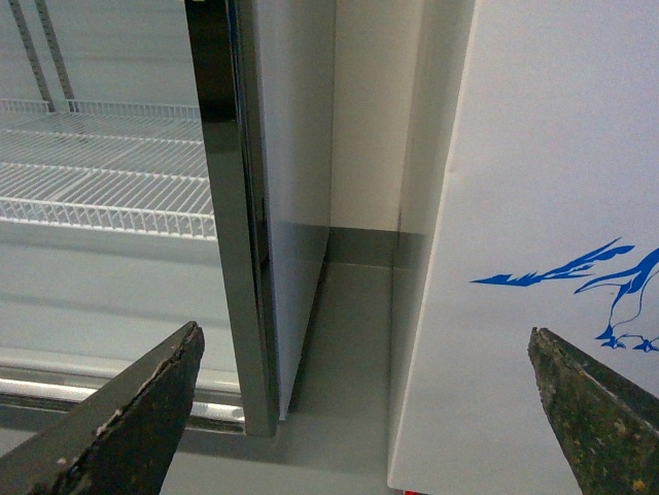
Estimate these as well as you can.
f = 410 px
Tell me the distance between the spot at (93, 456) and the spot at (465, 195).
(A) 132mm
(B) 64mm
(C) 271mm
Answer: C
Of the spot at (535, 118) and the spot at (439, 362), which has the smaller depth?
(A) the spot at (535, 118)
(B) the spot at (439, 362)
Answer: A
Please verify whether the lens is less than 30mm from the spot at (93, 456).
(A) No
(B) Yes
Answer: A
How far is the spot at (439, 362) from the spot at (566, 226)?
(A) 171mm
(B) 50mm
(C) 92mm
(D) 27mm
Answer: A
